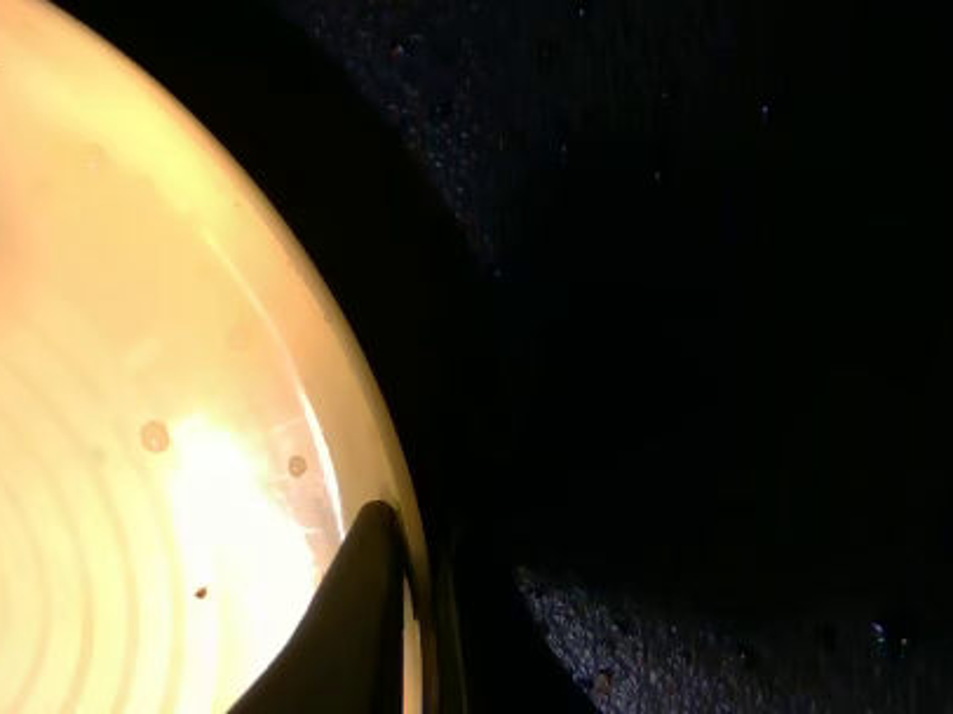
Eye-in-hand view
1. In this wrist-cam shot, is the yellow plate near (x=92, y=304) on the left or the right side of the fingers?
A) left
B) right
A) left
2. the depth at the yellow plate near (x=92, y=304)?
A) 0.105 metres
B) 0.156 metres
A) 0.105 metres
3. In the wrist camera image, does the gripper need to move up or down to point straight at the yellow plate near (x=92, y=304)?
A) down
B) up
B) up
